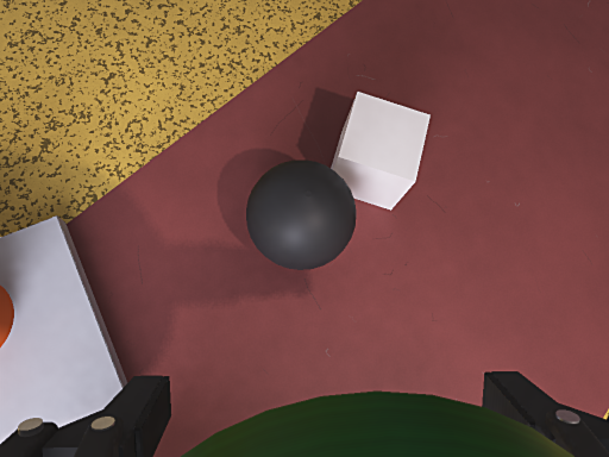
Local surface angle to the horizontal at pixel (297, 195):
9 deg
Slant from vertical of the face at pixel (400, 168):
89 deg
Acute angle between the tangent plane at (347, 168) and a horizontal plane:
90 deg
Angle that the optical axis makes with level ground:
70 deg
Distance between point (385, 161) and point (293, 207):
6.1 cm
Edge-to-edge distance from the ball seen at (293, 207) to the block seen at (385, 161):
0.5 cm
